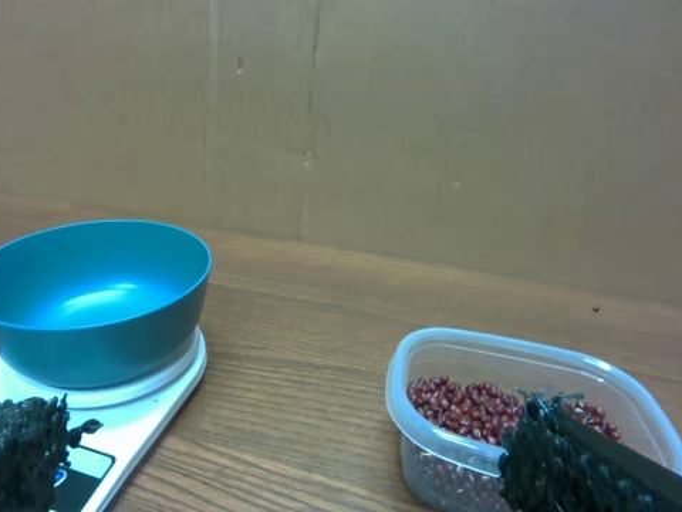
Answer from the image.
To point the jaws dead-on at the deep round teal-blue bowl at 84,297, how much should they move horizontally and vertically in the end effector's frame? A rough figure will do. Left 18 centimetres and down 13 centimetres.
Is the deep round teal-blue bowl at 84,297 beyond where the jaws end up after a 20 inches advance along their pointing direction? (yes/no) No.
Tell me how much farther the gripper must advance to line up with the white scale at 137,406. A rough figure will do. 17 centimetres.
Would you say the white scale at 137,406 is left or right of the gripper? Left.
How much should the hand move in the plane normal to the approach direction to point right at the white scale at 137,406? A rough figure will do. Left 11 centimetres and down 16 centimetres.
